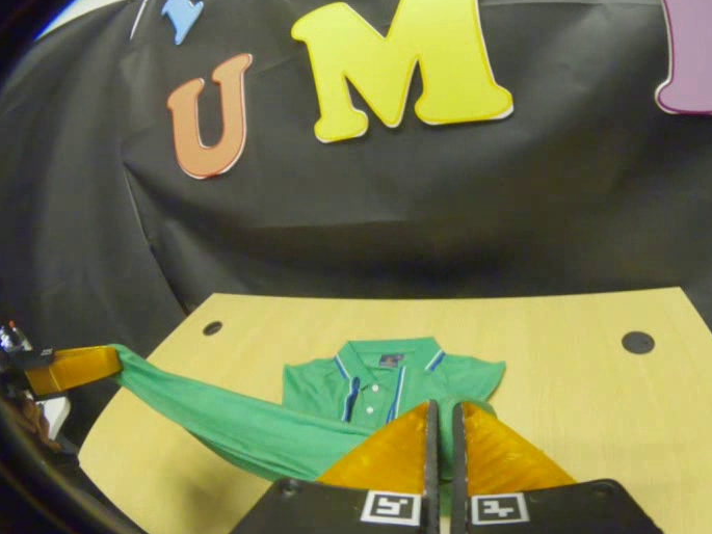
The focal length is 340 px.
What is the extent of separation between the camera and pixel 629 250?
410mm

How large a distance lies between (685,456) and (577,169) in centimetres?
47.5

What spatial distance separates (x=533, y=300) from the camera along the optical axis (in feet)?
1.66

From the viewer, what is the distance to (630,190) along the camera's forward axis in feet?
1.18

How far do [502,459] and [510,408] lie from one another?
0.33 m

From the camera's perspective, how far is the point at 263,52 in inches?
19.91

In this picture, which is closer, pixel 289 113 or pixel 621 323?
pixel 621 323

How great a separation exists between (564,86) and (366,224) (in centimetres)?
42.5

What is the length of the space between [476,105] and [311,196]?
0.35 meters

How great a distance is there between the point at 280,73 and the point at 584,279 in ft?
2.33

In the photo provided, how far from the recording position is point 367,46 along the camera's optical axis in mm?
421

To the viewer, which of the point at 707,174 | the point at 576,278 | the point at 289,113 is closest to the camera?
the point at 707,174

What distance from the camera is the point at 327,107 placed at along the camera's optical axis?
0.51 metres

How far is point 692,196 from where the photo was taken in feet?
0.99

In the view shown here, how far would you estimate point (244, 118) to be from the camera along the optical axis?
0.60 meters

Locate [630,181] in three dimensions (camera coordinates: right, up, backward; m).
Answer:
(0.396, 0.150, -0.353)

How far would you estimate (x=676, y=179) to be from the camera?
0.31 metres

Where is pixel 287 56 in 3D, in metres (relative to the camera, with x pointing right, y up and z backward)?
(-0.161, 0.427, -0.491)

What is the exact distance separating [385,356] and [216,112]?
0.66m

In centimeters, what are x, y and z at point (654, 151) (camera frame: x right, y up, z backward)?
(41.3, 19.8, -30.6)

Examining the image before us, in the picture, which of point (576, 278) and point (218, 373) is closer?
point (576, 278)

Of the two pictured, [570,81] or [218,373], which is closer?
[570,81]

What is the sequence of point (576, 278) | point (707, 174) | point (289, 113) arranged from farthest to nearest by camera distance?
point (289, 113)
point (576, 278)
point (707, 174)
